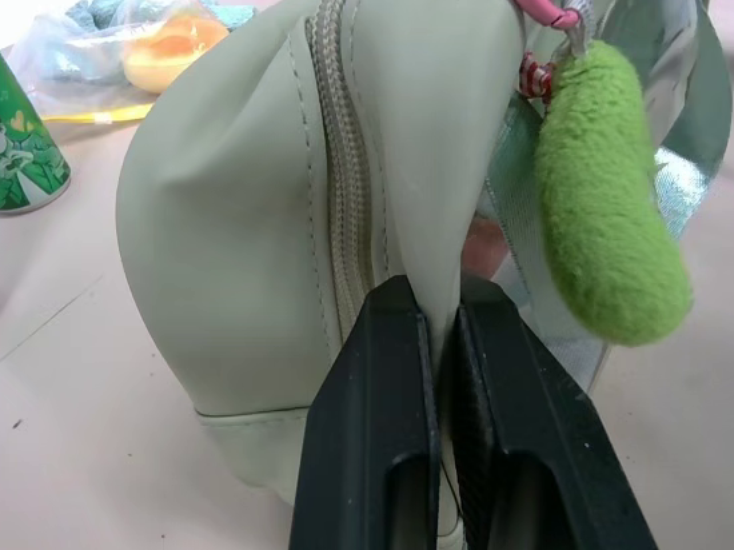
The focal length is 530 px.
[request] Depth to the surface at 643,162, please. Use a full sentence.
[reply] The surface at 643,162 lies at roughly 7.4 cm from the camera.
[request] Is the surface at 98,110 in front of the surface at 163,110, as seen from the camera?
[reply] no
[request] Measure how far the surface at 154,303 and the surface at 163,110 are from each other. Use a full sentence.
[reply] As the crow flies, the surface at 154,303 to the surface at 163,110 is 4.0 cm.
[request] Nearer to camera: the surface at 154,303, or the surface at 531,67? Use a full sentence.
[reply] Measured from the camera, the closer of the surface at 154,303 and the surface at 531,67 is the surface at 531,67.
